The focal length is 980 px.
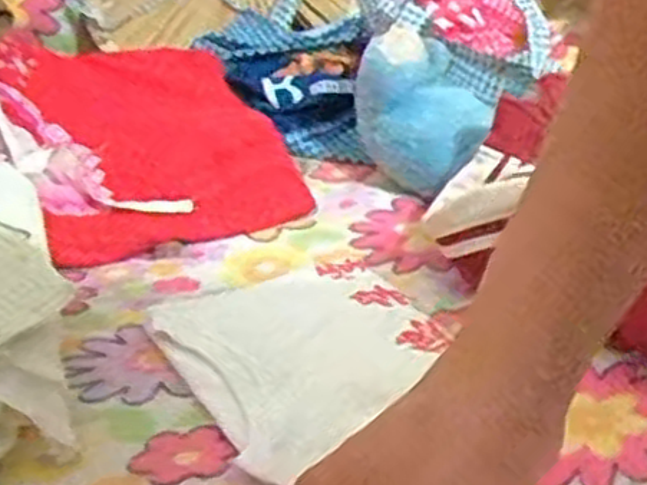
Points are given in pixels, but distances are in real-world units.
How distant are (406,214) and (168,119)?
268 millimetres

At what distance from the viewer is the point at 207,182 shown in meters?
0.91

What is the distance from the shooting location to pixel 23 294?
63.2 centimetres

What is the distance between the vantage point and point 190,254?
0.82 metres

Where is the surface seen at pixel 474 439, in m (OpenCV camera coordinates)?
(0.046, 0.060, 0.295)

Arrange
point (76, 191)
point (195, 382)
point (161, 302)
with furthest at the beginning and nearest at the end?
point (76, 191) → point (161, 302) → point (195, 382)

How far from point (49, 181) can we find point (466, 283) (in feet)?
1.17

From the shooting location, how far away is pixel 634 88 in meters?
0.34

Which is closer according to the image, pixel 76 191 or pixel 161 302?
pixel 161 302

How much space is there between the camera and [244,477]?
594mm

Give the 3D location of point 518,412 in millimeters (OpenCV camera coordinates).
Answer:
(60, 52, 297)

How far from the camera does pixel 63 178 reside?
2.807 feet

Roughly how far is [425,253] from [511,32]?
30.2 centimetres

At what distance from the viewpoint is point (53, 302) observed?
63.7 centimetres

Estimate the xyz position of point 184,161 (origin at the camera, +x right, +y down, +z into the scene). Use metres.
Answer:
(-0.129, -0.076, 0.936)

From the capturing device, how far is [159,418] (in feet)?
2.13

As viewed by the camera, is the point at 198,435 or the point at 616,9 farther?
the point at 198,435

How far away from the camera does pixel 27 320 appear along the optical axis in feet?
2.04

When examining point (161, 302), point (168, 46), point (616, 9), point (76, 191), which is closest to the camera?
point (616, 9)

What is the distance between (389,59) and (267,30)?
223 millimetres

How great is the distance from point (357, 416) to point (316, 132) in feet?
1.40

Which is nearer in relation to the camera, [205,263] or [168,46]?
[205,263]

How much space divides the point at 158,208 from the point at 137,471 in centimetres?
30.2
